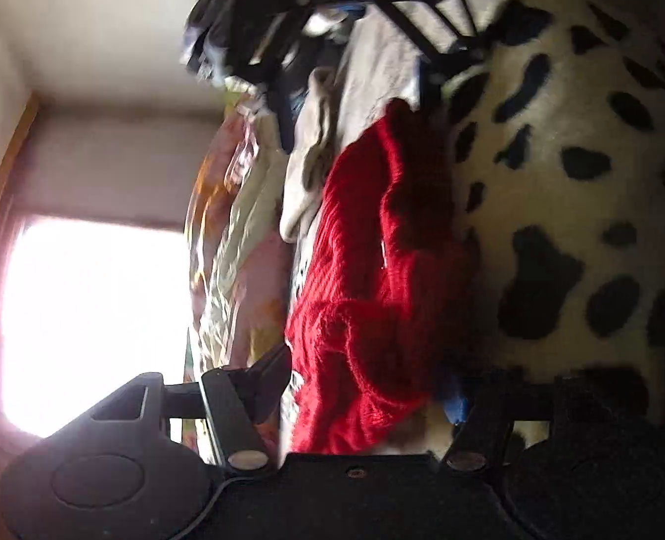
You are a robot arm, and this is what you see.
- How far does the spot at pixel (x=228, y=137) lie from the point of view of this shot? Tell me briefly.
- The range from the camera to the spot at pixel (x=228, y=137) is 116.8 cm.
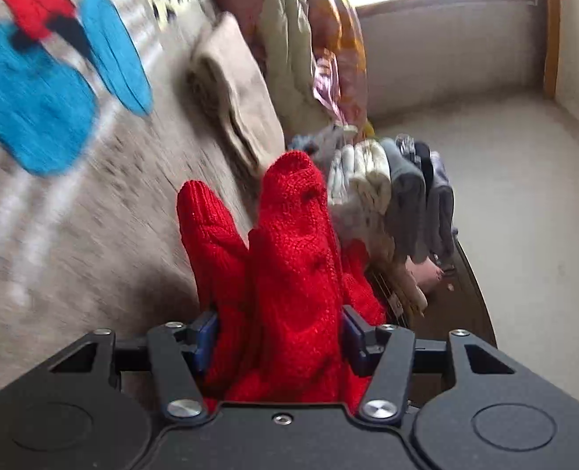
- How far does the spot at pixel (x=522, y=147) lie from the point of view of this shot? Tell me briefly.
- The range from the camera to the spot at pixel (x=522, y=147) is 153.5 cm.
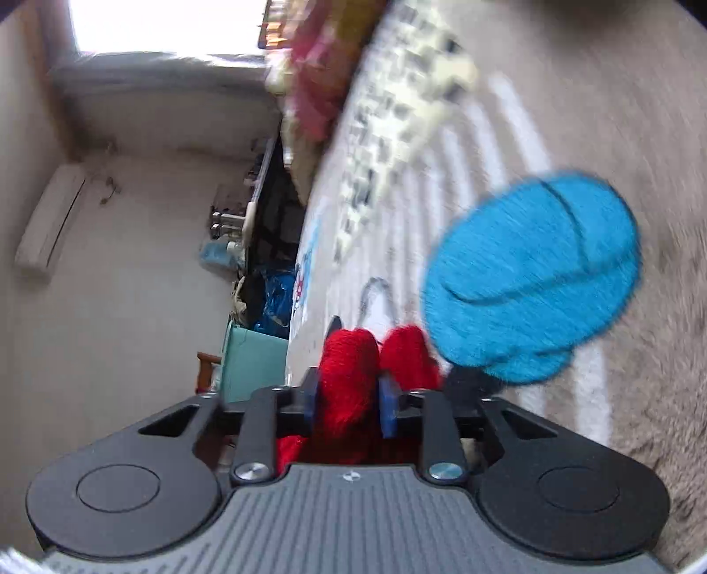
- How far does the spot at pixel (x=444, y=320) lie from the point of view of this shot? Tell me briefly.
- The range from the camera to the spot at pixel (x=444, y=320) is 15.1 cm.
